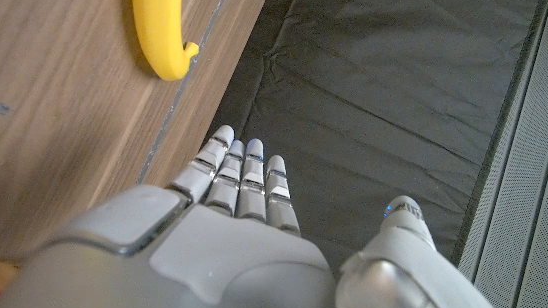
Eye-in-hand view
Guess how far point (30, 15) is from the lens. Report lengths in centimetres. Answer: 12.4 cm, roughly.
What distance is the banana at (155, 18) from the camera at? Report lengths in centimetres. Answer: 18.7 cm.
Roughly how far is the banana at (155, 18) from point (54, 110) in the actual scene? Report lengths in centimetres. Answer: They're about 9.8 cm apart.
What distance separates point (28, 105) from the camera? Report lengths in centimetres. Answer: 13.9 cm, roughly.
